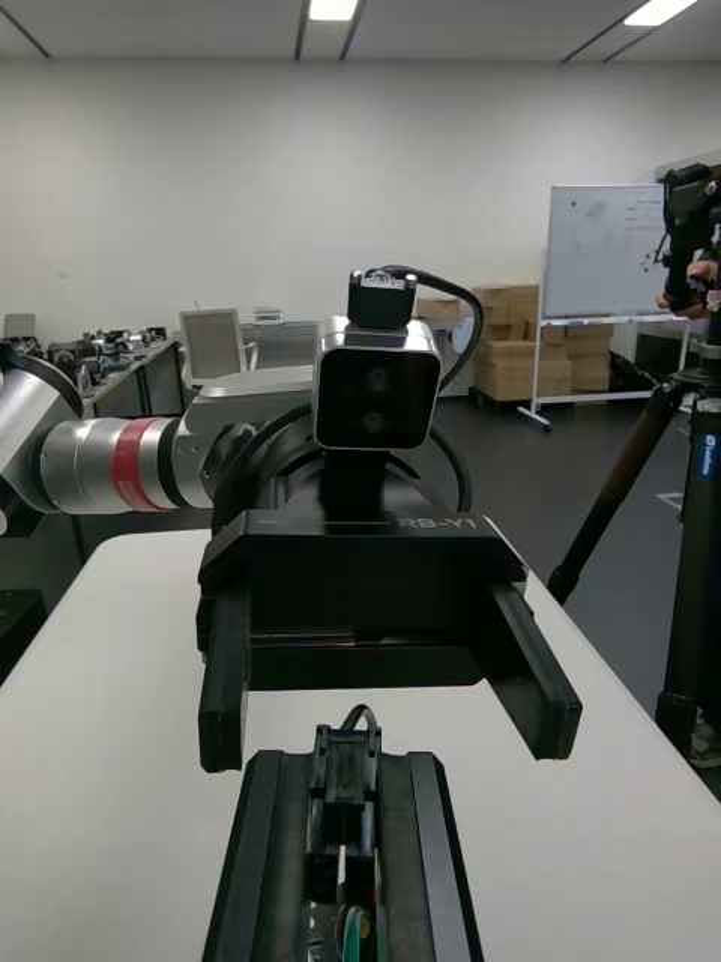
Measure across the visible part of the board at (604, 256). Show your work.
Real span ~ 84.7 cm
Opposite edges: (603, 187), (605, 315)
Span in the image = sqrt((605 - 603)**2 + (315 - 187)**2) = 128 px
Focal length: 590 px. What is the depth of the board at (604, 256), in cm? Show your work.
Depth = focal length * real span / span in the image = 590 * 84.7 / 128 = 390.4 cm
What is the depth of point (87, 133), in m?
4.280
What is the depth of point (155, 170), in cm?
439.7
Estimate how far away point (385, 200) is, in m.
4.601
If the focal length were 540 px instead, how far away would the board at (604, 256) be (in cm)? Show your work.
Depth = focal length * real span / span in the image = 540 * 84.7 / 128 = 357.3 cm
